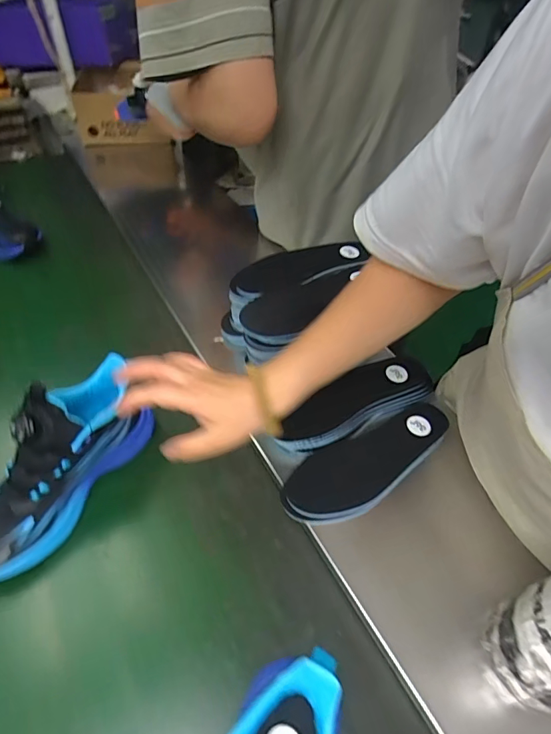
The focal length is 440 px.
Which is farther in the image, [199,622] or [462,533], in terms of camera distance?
[462,533]

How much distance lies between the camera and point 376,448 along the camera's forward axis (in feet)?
1.65

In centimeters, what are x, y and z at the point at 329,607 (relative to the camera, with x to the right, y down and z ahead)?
(5.0, 22.6, 41.7)

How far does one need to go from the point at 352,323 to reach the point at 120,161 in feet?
3.29

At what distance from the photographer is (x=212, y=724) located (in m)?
0.37

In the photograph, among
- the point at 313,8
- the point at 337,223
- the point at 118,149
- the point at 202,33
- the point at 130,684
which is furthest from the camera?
the point at 118,149

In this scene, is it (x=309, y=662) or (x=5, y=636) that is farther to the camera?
(x=5, y=636)

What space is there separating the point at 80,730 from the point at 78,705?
0.057 ft

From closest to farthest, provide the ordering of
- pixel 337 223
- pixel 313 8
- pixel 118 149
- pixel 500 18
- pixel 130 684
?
pixel 130 684 → pixel 313 8 → pixel 337 223 → pixel 118 149 → pixel 500 18

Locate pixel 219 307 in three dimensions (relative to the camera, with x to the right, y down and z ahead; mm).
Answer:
(-121, -128, 958)

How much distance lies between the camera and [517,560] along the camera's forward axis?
0.47 m

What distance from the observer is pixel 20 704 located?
0.37 m

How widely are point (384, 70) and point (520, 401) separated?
51.8 cm

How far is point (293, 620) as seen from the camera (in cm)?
41.4

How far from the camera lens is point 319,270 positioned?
59.5cm

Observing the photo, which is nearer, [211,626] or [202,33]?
[211,626]

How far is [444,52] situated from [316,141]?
0.739 ft

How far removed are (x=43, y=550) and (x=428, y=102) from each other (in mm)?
761

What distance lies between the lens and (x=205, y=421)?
369 millimetres

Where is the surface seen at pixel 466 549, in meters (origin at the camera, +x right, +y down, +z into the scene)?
(0.209, 0.200, 0.487)

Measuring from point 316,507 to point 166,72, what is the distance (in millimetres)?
525

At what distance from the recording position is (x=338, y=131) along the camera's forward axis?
0.63 metres

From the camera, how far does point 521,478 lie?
28.9 centimetres
